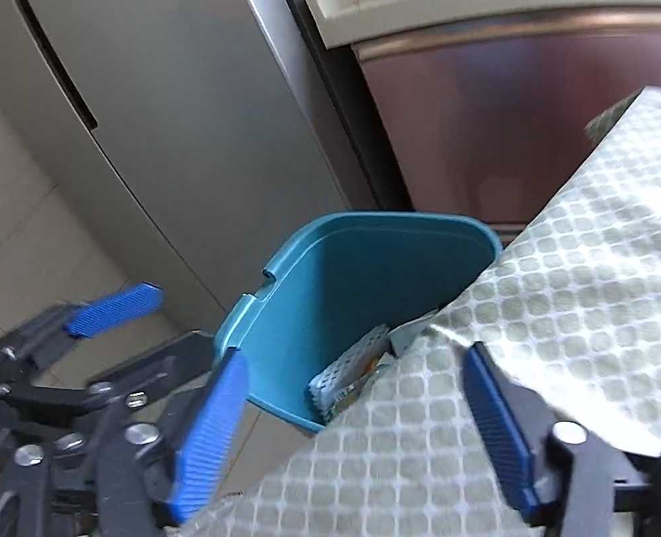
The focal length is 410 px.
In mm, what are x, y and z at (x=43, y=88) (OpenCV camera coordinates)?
(-633, -380, 667)

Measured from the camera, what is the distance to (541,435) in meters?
0.071

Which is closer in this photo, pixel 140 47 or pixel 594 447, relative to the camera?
pixel 594 447

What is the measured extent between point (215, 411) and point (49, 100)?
3.078ft

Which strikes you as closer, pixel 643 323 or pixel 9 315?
pixel 643 323

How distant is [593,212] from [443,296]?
7.65 inches

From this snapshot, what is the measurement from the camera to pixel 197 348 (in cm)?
14.9

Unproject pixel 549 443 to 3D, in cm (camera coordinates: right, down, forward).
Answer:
(4.3, 3.6, 6.8)

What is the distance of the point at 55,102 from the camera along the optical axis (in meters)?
0.687

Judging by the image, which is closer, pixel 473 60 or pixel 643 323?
pixel 643 323

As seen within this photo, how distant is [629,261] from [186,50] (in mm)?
543

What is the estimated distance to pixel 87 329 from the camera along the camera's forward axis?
0.206 meters

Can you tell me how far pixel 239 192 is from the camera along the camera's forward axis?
0.659 m

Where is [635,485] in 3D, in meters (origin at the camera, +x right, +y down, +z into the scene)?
(0.059, 0.044, 0.056)

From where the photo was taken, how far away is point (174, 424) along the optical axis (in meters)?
0.082

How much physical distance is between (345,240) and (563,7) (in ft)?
1.165

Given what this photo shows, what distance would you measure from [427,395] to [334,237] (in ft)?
0.764

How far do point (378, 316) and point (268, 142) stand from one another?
0.937ft

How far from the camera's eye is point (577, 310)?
154 mm

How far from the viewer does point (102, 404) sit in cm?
11.7

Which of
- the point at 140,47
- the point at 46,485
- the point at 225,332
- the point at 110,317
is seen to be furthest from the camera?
the point at 140,47

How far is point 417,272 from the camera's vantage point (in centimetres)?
36.2

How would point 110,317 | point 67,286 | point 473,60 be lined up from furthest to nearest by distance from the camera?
1. point 67,286
2. point 473,60
3. point 110,317
